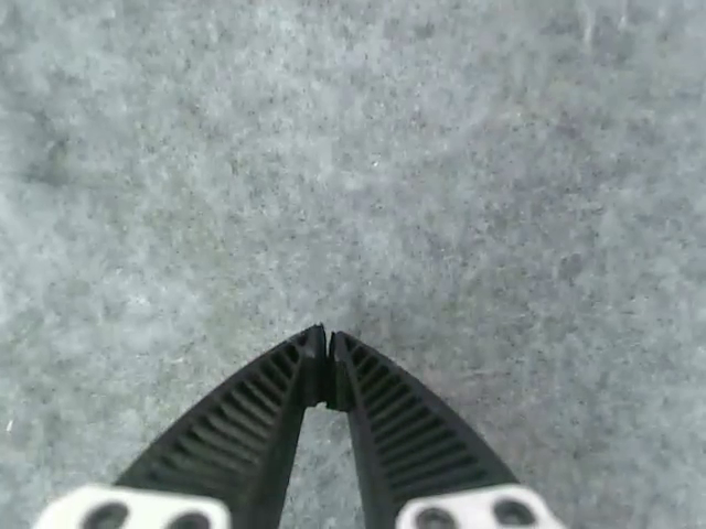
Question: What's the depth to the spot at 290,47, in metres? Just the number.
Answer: 0.149

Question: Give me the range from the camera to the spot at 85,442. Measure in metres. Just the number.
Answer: 0.133

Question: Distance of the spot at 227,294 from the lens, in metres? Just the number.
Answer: 0.138

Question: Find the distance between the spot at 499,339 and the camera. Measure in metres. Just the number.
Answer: 0.138

